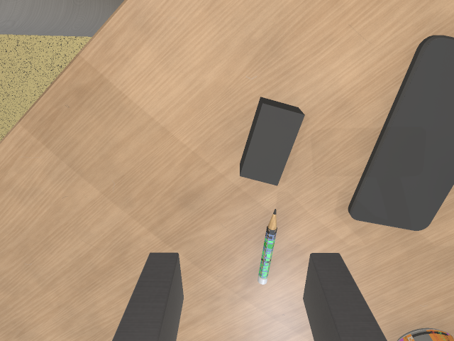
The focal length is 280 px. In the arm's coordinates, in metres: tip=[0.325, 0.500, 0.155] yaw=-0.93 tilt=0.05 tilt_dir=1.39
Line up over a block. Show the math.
Block: at (270, 141)
Going straight down, the gripper lands at: (242, 133)
Gap right in the image ~ 0.020 m
Gap up in the image ~ 0.002 m
Image right, in the arm's axes = (cos(yaw), sin(yaw)) = (cos(-0.93), sin(-0.93)) = (0.598, -0.802)
Image up, in the arm's axes = (-sin(yaw), cos(yaw)) = (0.802, 0.598)
Move = gap right * image right + gap up * image up = 0.020 * (0.598, -0.802) + 0.002 * (0.802, 0.598) = (0.014, -0.015) m
New position = tip + move = (0.325, 0.500) + (0.014, -0.015) = (0.339, 0.485) m
Length of the move = sqrt(0.014**2 + (-0.015)**2) = 0.021 m
Lined up to begin with (within 0.02 m)? 0.021 >= 0.02, so no
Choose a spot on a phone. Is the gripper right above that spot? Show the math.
Phone: at (413, 145)
Going straight down, the gripper lands at: (242, 133)
Gap right in the image ~ 0.129 m
Gap up in the image ~ -0.005 m
Image right, in the arm's axes = (cos(yaw), sin(yaw)) = (cos(-0.93), sin(-0.93)) = (0.598, -0.802)
Image up, in the arm's axes = (-sin(yaw), cos(yaw)) = (0.802, 0.598)
Move = gap right * image right + gap up * image up = 0.129 * (0.598, -0.802) + (-0.005) * (0.802, 0.598) = (0.073, -0.106) m
New position = tip + move = (0.325, 0.500) + (0.073, -0.106) = (0.398, 0.394) m
Length of the move = sqrt(0.073**2 + (-0.106)**2) = 0.129 m
Lined up (within 0.02 m)? 0.129 >= 0.02, so no
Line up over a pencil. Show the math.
Pencil: at (267, 249)
Going straight down, the gripper lands at: (242, 133)
Gap right in the image ~ 0.025 m
Gap up in the image ~ -0.109 m
Image right, in the arm's axes = (cos(yaw), sin(yaw)) = (cos(-0.93), sin(-0.93)) = (0.598, -0.802)
Image up, in the arm's axes = (-sin(yaw), cos(yaw)) = (0.802, 0.598)
Move = gap right * image right + gap up * image up = 0.025 * (0.598, -0.802) + (-0.109) * (0.802, 0.598) = (-0.072, -0.085) m
New position = tip + move = (0.325, 0.500) + (-0.072, -0.085) = (0.253, 0.415) m
Length of the move = sqrt((-0.072)**2 + (-0.085)**2) = 0.111 m
Lined up to begin with (within 0.02 m)? 0.111 >= 0.02, so no
